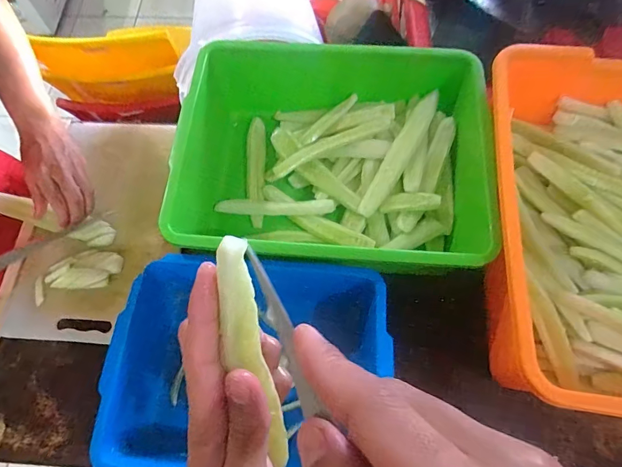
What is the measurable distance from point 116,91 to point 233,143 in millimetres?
358

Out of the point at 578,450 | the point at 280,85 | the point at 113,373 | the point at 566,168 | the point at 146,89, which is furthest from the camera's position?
the point at 146,89

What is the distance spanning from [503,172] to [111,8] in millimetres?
2125

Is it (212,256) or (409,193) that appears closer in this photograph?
(212,256)

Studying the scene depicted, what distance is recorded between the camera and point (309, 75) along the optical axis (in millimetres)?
647

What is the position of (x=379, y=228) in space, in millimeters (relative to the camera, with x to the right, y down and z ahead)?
(95, -6, 580)

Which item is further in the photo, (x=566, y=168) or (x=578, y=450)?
(x=566, y=168)

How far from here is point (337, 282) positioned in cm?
48.8

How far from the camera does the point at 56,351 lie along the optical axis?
54.0 centimetres

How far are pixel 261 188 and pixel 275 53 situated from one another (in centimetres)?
20.5

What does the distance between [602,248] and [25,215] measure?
0.80 metres

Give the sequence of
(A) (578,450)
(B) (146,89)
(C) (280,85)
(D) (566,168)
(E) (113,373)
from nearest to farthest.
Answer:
(E) (113,373)
(A) (578,450)
(D) (566,168)
(C) (280,85)
(B) (146,89)

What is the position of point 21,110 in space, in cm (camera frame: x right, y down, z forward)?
(-39.3, -16.7, 54.2)

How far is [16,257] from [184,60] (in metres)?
0.39

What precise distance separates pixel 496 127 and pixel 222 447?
46.4 centimetres

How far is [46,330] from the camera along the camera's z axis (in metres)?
0.54

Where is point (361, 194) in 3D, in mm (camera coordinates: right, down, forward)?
(72, -56, 600)

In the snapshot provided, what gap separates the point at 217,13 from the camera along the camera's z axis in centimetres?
70.2

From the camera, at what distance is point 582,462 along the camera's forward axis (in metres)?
0.50

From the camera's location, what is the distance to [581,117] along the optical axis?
0.61 meters

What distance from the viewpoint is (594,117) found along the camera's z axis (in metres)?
0.61

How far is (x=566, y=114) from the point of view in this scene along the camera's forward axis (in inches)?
24.20

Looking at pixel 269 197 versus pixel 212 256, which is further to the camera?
pixel 269 197
